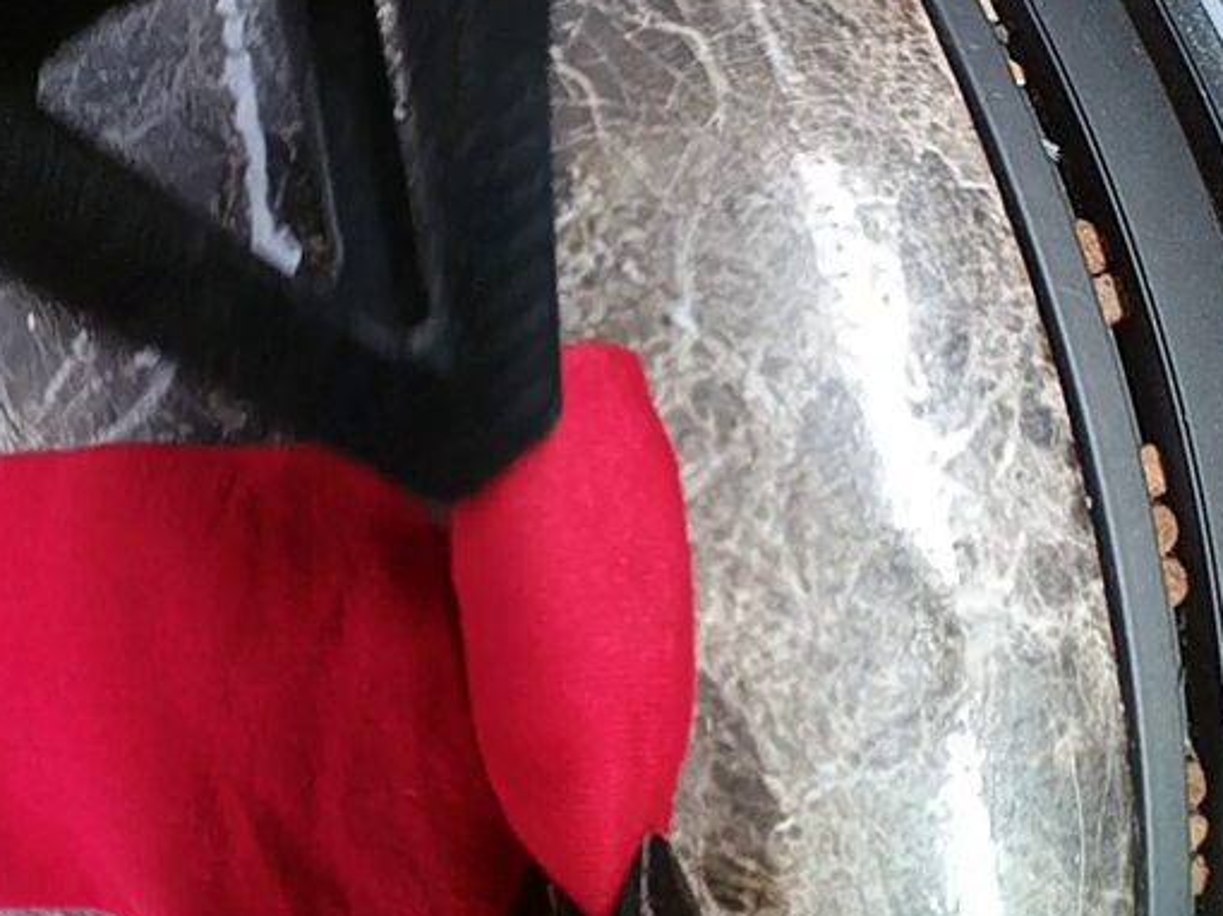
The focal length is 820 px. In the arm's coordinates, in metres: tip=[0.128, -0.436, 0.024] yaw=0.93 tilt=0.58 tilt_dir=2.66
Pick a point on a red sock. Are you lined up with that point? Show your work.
Red sock: pixel (154, 682)
Spot straight below the gripper: (611, 830)
Error right in the image ≈ -0.070 m
Error up in the image ≈ 0.018 m
Image right, in the arm's axes = (cos(yaw), sin(yaw)) = (cos(0.93), sin(0.93)) = (0.598, 0.802)
Image up, in the arm's axes = (-sin(yaw), cos(yaw)) = (-0.802, 0.598)
Move = error right × image right + error up × image up = -0.070 × (0.598, 0.802) + 0.018 × (-0.802, 0.598) = (-0.056, -0.045) m
Goal = tip + move = (0.128, -0.436) + (-0.056, -0.045) = (0.072, -0.481) m
Distance to move = √((-0.056)² + (-0.045)²) = 0.072 m
Lined up (within 0.02 m)? 0.072 ≥ 0.02, so no
